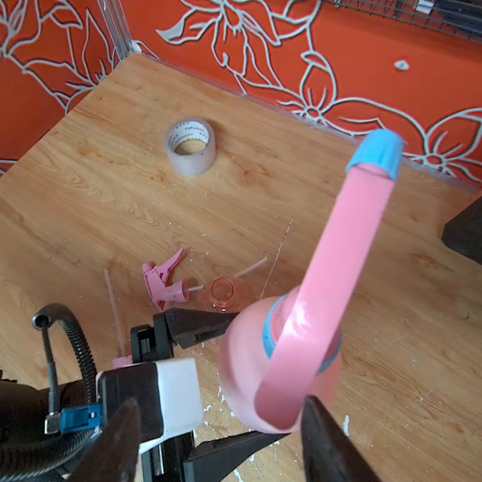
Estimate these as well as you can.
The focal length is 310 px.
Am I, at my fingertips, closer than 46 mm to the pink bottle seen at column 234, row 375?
Nope
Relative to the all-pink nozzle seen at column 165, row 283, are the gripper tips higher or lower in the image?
Lower
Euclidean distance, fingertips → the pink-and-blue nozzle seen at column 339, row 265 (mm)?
56 mm
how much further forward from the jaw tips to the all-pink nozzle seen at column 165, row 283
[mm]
338 mm
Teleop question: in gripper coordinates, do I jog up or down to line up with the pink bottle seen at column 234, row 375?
Down
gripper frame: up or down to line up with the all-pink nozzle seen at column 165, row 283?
Down
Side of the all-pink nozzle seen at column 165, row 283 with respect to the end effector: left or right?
Left
